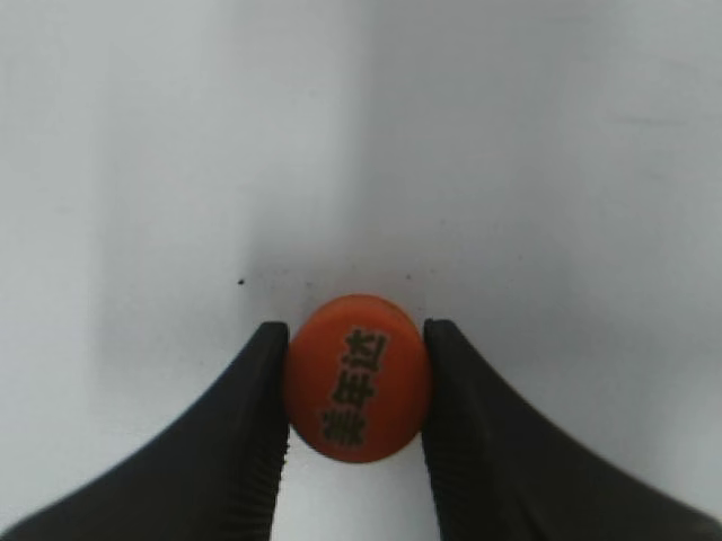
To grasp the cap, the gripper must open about 1.0 inches.
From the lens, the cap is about 3.8 inches away.
